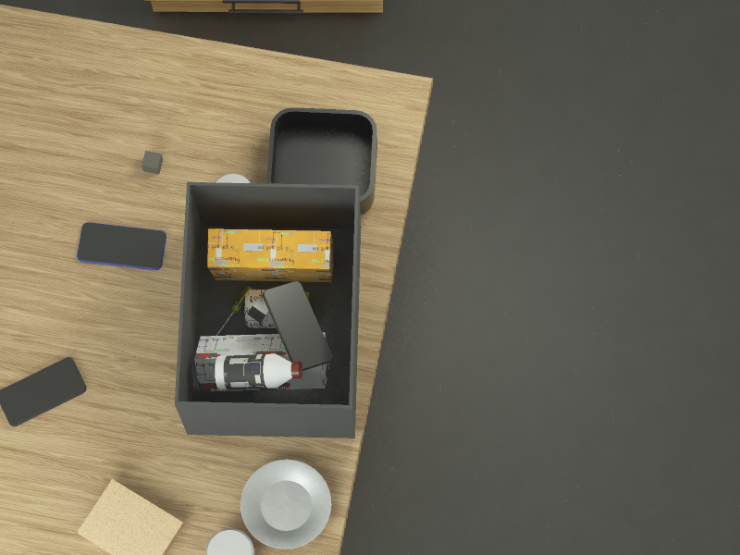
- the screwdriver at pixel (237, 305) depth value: 3.77 meters
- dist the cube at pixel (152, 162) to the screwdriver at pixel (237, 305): 0.32 meters
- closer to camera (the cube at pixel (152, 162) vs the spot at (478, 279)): The cube at pixel (152, 162)
